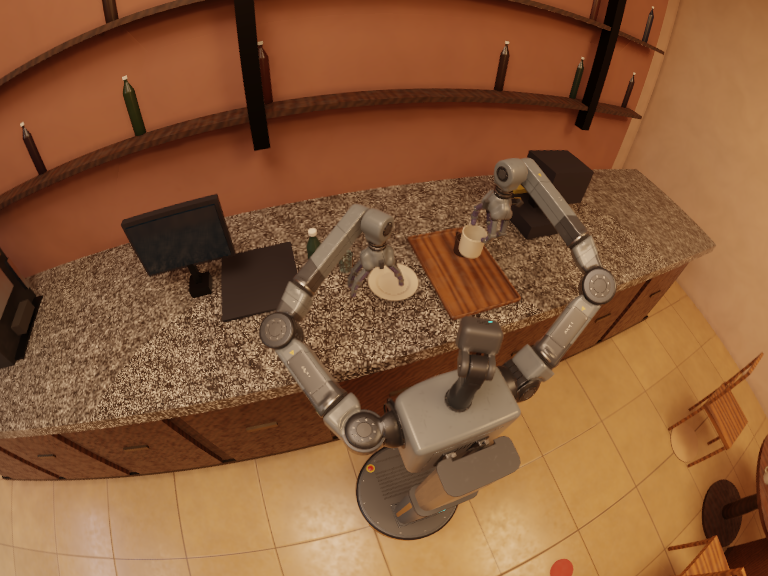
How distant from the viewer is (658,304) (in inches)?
119.23

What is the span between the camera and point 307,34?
1282 mm

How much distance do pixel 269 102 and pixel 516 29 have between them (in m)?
1.417

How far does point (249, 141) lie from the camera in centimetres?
159.5

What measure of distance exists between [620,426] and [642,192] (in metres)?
1.957

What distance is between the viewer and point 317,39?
1.315 meters

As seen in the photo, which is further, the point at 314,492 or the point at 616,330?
the point at 616,330

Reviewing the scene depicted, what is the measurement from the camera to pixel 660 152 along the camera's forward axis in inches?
121.06

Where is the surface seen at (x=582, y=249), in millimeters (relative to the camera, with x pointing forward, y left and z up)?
(867, -556, 108)

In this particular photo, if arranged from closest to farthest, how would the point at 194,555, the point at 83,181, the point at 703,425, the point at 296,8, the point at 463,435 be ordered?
the point at 463,435 → the point at 296,8 → the point at 83,181 → the point at 194,555 → the point at 703,425

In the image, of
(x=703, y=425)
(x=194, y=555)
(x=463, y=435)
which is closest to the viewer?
(x=463, y=435)

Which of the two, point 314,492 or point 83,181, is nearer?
point 83,181

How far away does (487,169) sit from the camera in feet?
7.370

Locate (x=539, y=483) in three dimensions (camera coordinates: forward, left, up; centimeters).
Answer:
(194.2, -104.9, -131.9)

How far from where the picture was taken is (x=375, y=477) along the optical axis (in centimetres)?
175.9

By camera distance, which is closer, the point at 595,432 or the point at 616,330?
the point at 595,432

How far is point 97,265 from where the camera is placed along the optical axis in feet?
5.066

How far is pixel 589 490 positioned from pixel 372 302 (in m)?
2.062

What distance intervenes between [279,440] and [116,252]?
145.5cm

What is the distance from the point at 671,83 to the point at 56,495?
7.146 m

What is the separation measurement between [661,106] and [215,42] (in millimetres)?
4498

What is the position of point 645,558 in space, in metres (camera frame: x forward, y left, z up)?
(1.455, -1.875, -1.940)

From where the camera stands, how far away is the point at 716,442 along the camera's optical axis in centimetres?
195.7
